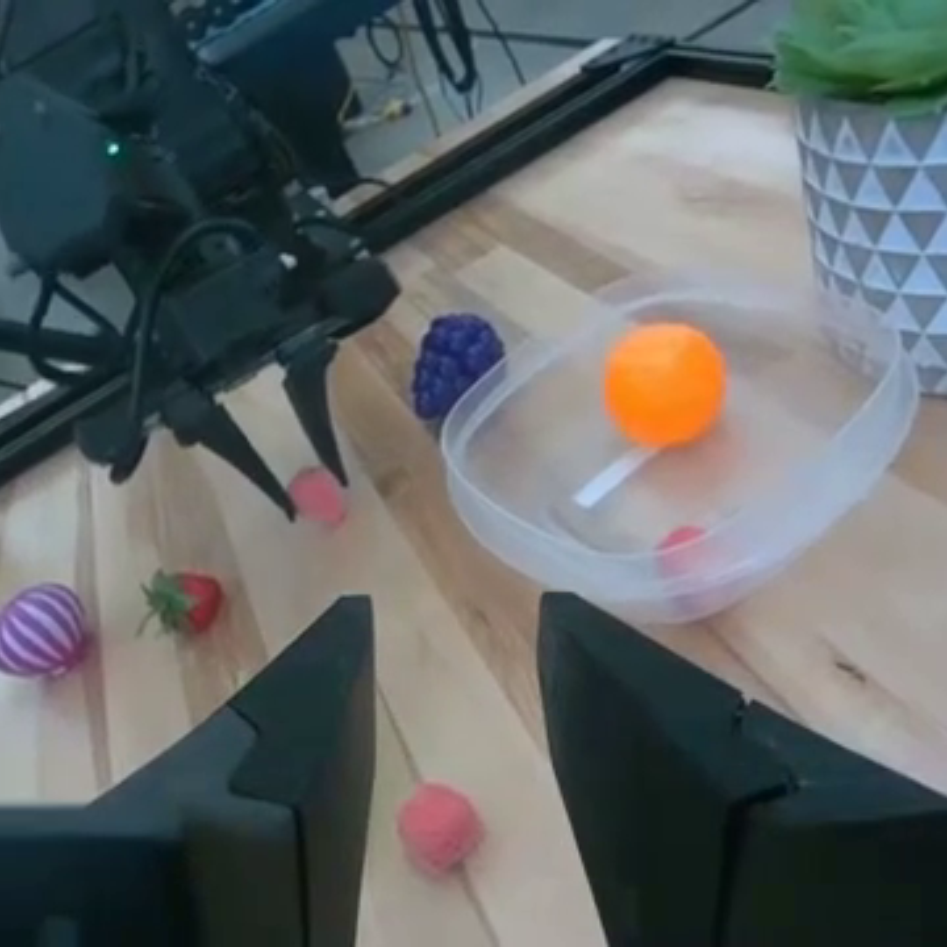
1. Would the orange ball at (664, 359) make it through a 0.9 inches-wide passage? Write 1 for yes and 0 for no.
0
2. Is the small red toy strawberry at (182, 593) nearer the camera than the orange ball at (664, 359), or is it the reverse?
It's the orange ball.
